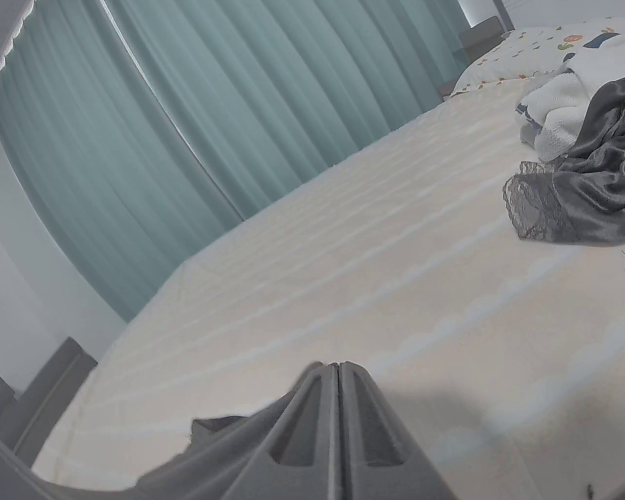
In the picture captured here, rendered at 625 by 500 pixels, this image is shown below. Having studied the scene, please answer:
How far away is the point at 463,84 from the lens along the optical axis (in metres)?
0.78

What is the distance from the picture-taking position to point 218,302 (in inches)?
19.43

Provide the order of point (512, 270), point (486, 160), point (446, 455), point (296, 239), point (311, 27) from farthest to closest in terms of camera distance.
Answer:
point (311, 27) > point (296, 239) > point (486, 160) > point (512, 270) > point (446, 455)

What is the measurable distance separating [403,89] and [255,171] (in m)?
0.95

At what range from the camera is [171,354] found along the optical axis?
42.5 centimetres

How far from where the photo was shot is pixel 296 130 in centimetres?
129.2

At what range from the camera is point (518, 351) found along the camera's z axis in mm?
123

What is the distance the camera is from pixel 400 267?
0.26 m

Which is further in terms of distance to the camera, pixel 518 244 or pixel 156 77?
pixel 156 77

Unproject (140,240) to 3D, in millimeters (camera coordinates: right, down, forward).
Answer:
(-1257, -56, 1664)

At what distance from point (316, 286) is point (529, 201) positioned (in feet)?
0.85

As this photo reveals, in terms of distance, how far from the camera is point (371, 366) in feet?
0.61

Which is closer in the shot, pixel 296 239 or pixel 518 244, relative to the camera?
pixel 518 244

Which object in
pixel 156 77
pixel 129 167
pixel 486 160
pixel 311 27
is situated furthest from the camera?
pixel 129 167

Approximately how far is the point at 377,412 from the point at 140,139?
71.36 inches

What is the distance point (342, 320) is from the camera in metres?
0.25

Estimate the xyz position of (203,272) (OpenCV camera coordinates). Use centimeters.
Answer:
(-35.9, 7.6, 80.4)

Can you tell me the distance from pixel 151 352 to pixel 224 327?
262 mm

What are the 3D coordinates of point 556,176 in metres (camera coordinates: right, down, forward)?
(0.202, -0.060, 0.151)

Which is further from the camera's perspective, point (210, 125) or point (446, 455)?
point (210, 125)

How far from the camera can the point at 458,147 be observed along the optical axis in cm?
42.0

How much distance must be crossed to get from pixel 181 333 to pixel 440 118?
918mm

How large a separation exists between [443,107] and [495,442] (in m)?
1.00
